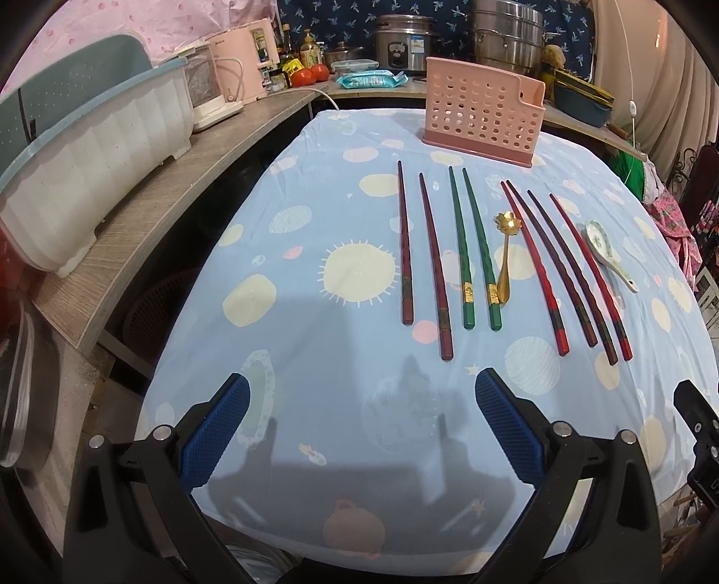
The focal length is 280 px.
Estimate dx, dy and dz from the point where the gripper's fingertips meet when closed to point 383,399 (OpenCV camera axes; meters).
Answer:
(0.015, 0.034, 0.035)

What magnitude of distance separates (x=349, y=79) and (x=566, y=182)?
0.634 meters

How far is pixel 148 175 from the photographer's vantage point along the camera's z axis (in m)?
0.347

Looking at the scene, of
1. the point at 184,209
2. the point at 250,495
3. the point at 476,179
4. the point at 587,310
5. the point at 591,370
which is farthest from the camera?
the point at 476,179

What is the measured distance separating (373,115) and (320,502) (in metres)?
0.602

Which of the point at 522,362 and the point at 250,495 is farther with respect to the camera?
the point at 522,362

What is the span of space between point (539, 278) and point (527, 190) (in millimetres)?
156

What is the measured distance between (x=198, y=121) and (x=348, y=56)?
0.784 metres

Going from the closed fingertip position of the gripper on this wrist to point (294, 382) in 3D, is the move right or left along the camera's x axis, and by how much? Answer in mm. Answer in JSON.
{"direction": "left", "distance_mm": 44}

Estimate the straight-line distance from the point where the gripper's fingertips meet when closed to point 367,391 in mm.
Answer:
50

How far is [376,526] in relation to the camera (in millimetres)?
114

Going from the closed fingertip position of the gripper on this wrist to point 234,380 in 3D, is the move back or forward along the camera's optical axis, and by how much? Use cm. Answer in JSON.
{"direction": "back", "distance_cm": 3.0}

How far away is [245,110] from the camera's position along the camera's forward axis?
51.4cm

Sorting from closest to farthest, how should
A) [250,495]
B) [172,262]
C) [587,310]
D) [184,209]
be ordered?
[250,495]
[587,310]
[184,209]
[172,262]

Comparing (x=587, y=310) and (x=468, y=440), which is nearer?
(x=468, y=440)

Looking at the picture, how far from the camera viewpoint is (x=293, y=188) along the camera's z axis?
12.51 inches

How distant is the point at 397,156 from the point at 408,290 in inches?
9.26

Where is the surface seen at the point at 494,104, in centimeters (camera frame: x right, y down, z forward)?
(19.2, -26.7, 29.3)

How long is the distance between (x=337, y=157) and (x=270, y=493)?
390 millimetres

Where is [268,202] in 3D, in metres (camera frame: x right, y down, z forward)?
(-0.109, -0.106, 0.306)

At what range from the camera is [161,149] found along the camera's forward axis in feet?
1.021

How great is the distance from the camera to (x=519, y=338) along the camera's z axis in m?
0.183

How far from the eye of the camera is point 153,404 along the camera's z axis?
0.165 m

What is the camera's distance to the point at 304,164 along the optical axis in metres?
0.354

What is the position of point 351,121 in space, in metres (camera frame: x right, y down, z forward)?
(-0.016, -0.327, 0.458)

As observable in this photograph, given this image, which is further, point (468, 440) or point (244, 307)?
point (244, 307)

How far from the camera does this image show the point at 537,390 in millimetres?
157
